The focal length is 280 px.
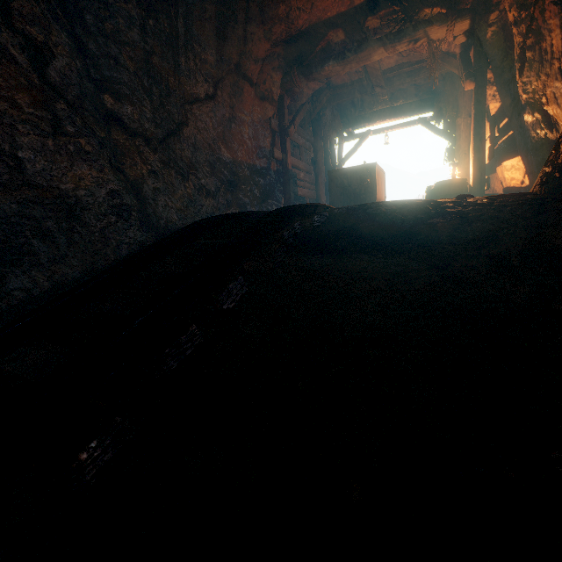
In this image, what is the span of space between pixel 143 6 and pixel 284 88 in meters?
3.47

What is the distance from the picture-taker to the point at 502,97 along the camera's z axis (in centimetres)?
491

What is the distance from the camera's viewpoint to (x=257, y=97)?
6.75 meters

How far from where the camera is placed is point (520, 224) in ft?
6.27

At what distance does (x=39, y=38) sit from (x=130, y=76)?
114 centimetres

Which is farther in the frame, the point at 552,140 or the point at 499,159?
the point at 499,159

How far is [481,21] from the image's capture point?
16.1ft

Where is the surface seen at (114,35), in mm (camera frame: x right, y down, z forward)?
(-2235, -3296, 3773)

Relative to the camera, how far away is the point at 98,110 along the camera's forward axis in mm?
3570

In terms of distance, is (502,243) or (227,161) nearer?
(502,243)

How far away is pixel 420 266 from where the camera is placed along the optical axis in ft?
5.68

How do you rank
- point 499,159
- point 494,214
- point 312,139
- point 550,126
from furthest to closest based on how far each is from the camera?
point 312,139 > point 499,159 > point 550,126 > point 494,214

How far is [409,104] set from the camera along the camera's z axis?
387 inches

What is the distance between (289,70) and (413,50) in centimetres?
304

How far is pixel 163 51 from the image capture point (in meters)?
4.39

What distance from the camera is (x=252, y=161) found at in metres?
6.99

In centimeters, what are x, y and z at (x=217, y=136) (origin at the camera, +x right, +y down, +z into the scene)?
(-135, -307, 597)

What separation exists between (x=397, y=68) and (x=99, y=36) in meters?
7.18

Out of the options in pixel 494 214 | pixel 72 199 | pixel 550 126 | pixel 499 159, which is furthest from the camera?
pixel 499 159

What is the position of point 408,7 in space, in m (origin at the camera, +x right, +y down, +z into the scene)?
(2.47, -5.30, 5.44)

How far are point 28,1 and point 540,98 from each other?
631 centimetres

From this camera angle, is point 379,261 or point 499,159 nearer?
point 379,261

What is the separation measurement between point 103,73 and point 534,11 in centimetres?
577
